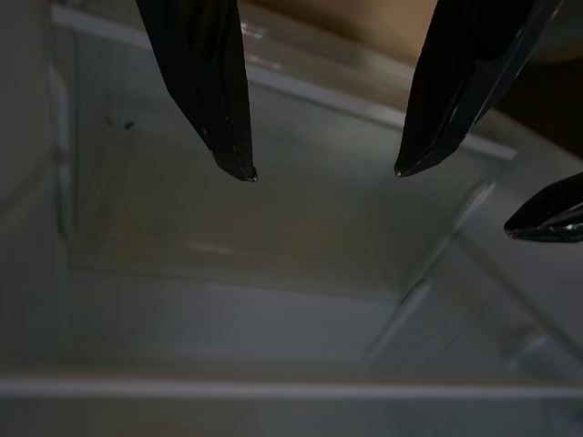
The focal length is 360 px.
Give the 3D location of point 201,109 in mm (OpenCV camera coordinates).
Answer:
(-19, -24, 76)

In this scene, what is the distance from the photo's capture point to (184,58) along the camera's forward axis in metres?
0.067

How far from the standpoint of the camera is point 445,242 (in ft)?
1.604

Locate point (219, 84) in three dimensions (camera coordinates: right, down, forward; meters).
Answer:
(-0.014, -0.028, 0.071)

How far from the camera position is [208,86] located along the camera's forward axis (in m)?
0.072

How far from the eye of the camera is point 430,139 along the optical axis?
84 millimetres

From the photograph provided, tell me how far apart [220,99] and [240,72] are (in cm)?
1.1

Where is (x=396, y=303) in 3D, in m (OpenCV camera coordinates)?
(0.160, 0.120, 0.553)

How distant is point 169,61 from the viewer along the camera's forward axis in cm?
6.8

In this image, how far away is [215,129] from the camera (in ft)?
0.267

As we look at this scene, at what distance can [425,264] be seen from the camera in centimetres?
51.4

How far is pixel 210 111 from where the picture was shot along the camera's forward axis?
7.7 cm

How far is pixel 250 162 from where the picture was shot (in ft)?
0.329
